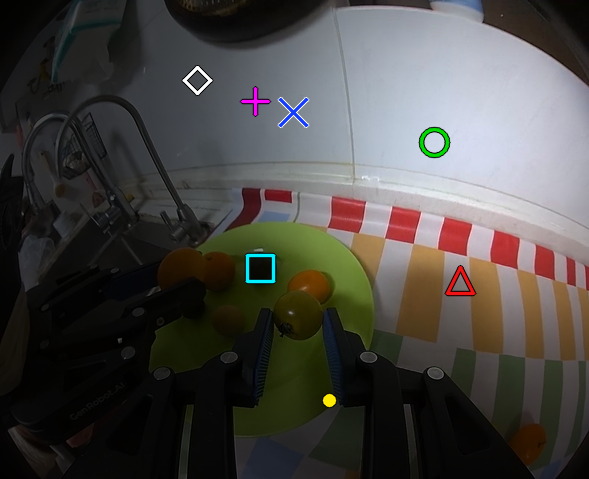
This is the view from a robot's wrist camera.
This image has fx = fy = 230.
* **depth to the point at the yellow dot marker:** 12.6 cm.
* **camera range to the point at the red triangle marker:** 18.5 cm.
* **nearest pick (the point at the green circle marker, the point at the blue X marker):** The point at the green circle marker.
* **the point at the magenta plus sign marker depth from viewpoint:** 23.0 cm.
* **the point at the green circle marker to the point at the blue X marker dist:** 16.0 cm.
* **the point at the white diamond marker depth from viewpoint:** 22.3 cm.
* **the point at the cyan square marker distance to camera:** 21.2 cm.
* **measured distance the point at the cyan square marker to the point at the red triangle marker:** 20.1 cm.
